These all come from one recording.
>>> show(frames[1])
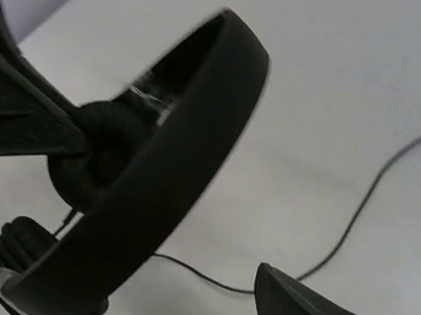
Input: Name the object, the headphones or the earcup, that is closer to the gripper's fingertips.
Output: The headphones
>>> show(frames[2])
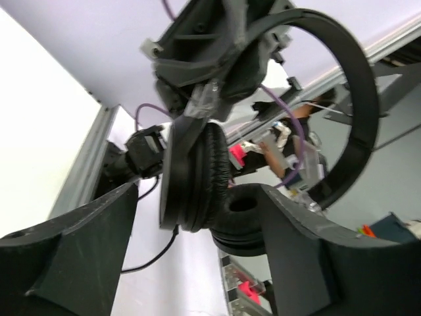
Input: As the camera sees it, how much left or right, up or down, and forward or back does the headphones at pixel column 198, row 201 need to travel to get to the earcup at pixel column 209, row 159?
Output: 0.008 metres right; 0.030 metres up; 0.003 metres back
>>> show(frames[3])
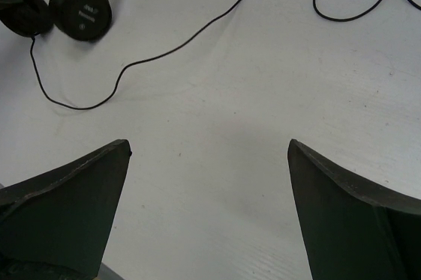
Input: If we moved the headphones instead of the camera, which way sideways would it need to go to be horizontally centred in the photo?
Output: Right
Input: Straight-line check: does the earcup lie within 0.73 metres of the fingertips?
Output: Yes
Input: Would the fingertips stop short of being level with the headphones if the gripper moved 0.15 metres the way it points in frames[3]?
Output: Yes
